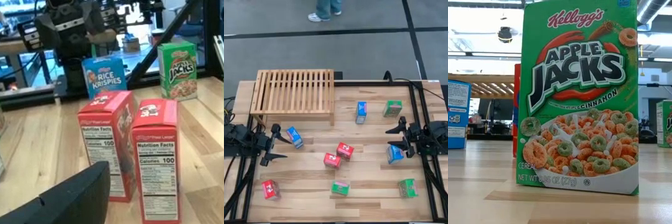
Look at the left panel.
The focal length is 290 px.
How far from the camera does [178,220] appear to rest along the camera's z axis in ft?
0.99

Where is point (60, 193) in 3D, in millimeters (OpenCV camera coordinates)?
(-13, 22, 79)

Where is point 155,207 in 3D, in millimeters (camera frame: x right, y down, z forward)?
(46, 101, 300)

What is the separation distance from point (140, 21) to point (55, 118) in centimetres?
168.8

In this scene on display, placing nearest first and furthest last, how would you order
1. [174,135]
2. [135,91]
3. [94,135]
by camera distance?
[174,135] → [94,135] → [135,91]

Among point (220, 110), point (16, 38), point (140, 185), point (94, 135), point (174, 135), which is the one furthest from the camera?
point (16, 38)

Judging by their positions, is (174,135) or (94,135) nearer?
(174,135)

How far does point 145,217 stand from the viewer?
0.31 m

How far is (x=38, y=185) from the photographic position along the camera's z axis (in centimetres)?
43.3

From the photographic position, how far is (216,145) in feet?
1.46

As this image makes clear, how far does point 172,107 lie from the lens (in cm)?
30.1

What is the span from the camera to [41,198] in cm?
7.8

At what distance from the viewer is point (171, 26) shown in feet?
2.36

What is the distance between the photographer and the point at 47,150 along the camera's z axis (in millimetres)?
527

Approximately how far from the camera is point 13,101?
76.6cm

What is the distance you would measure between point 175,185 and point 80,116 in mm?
128

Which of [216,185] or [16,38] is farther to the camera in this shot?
[16,38]

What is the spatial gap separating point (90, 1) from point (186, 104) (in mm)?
283

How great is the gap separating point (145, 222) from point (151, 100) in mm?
135

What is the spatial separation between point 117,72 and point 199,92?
0.22 meters

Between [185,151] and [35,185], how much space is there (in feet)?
0.75

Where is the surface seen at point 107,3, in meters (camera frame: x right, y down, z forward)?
(-0.005, -0.210, 0.576)
